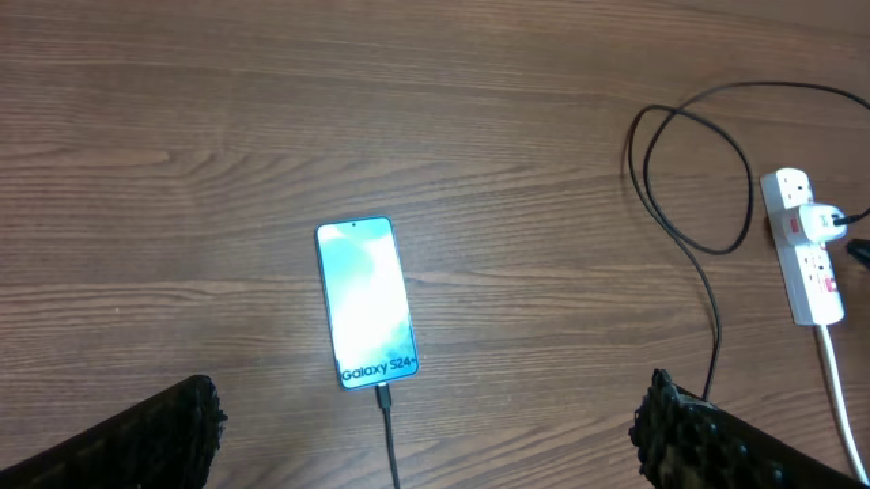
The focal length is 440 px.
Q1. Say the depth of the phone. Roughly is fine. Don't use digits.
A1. Forty-three centimetres

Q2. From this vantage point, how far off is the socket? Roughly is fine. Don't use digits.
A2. Fifty-six centimetres

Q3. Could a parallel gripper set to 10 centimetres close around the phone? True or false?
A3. True

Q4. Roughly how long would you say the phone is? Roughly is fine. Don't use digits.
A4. Sixteen centimetres

